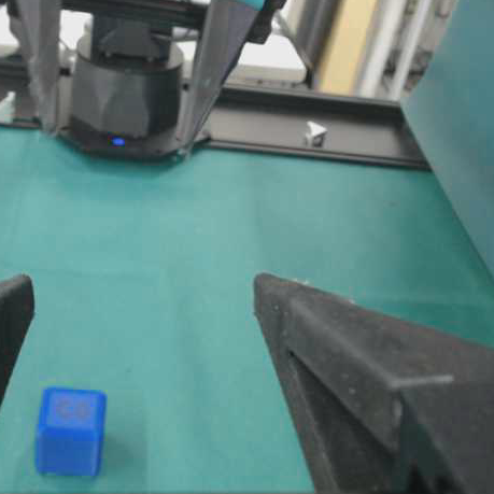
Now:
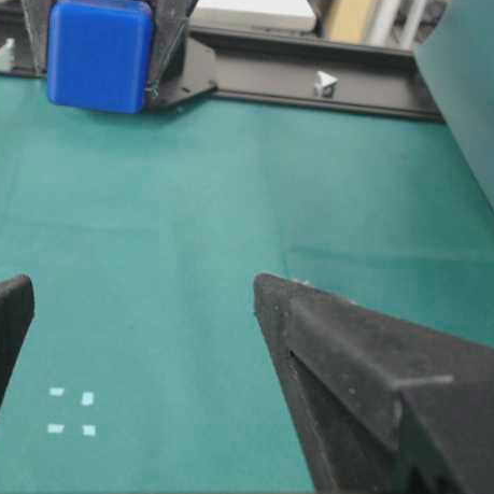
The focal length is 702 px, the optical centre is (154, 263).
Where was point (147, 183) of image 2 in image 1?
[143, 230]
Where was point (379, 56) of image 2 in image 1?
[368, 107]
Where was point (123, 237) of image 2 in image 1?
[119, 282]
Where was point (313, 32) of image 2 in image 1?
[304, 84]
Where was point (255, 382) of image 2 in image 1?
[248, 423]
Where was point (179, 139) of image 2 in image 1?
[173, 187]
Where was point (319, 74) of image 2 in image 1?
[309, 125]
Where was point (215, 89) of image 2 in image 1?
[209, 140]
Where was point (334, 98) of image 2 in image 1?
[324, 147]
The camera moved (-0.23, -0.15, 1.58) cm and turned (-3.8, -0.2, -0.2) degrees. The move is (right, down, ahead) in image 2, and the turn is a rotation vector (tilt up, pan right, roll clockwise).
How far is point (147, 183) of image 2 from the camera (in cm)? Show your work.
Same point in image 1: (143, 230)
Lens distortion: small
Corrected for the turn = (143, 230) rotated by (3.8, 0.2, 0.2) degrees = (146, 183)
Parallax in x = 146 - 147 = -1 px, too small to triangulate
Depth: about 62.0 cm
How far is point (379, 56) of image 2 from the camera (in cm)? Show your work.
Same point in image 1: (368, 107)
Lens distortion: small
Corrected for the turn = (368, 107) rotated by (3.8, 0.2, 0.2) degrees = (375, 58)
Parallax in x = 375 - 379 = -4 px, too small to triangulate
Depth: about 83.9 cm
